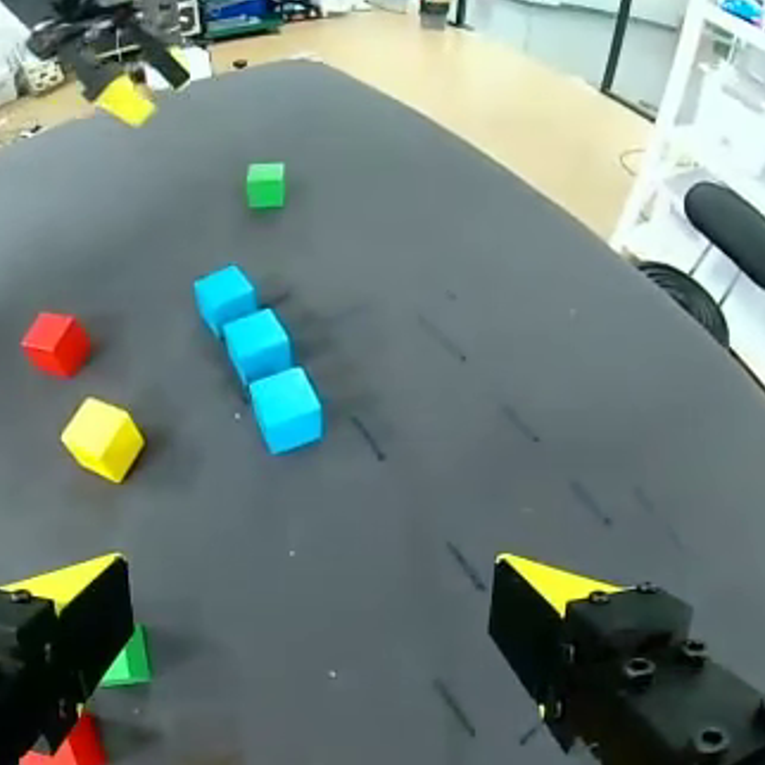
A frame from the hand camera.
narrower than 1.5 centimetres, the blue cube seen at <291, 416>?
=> no
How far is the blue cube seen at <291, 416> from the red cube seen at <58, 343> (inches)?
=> 6.4 inches
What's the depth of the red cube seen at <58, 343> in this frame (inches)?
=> 11.2 inches
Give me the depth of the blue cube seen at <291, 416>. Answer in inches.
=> 9.9 inches
